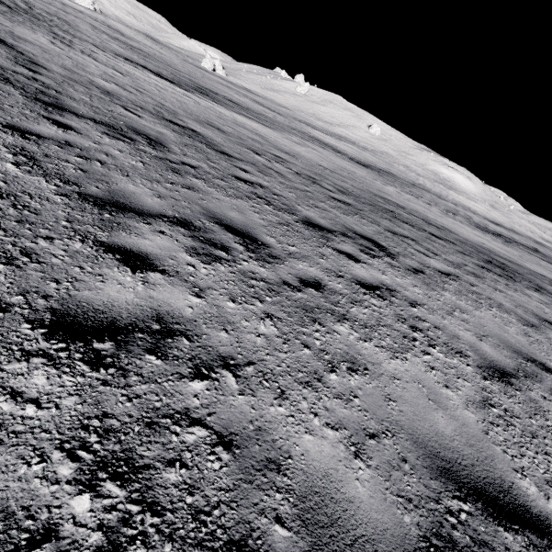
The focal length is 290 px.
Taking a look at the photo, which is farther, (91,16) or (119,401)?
(91,16)

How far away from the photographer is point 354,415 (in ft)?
8.29

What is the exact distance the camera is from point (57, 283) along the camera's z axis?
7.56 feet

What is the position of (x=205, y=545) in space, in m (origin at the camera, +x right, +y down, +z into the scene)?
(-0.34, 1.29, 1.42)

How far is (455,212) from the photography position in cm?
2882

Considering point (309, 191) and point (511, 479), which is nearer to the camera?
point (511, 479)

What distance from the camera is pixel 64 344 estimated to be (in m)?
1.93

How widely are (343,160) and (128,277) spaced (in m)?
25.8

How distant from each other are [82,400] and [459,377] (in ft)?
13.4

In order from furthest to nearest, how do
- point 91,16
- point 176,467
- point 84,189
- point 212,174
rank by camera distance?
point 91,16
point 212,174
point 84,189
point 176,467

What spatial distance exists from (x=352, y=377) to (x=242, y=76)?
93.8 metres

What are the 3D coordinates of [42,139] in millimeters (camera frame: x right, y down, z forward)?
(-3508, -2062, 4354)

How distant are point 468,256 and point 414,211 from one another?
547 centimetres

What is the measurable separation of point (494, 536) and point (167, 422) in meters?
2.46

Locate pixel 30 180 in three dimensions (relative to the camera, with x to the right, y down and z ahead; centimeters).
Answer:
(-281, -110, 332)

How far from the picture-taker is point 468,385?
3724mm

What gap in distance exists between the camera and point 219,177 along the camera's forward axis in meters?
6.58

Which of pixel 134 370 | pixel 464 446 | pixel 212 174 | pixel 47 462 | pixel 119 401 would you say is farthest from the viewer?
pixel 212 174

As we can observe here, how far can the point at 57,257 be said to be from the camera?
2.53 metres

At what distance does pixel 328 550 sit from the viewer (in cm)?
163

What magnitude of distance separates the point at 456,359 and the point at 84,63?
15.8 metres

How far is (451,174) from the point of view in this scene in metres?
74.2
